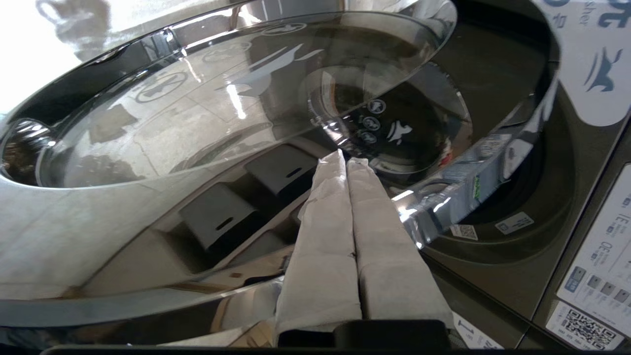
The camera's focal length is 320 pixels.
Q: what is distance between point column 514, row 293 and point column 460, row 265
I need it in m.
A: The distance is about 0.118 meters.
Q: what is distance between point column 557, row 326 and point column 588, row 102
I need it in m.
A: The distance is about 0.420 meters.
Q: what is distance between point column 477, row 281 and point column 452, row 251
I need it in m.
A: The distance is about 0.080 meters.
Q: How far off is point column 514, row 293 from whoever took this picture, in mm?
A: About 597 millimeters from the camera.
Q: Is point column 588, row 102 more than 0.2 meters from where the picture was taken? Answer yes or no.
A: yes
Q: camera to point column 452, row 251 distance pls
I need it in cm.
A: About 68.9 centimeters.
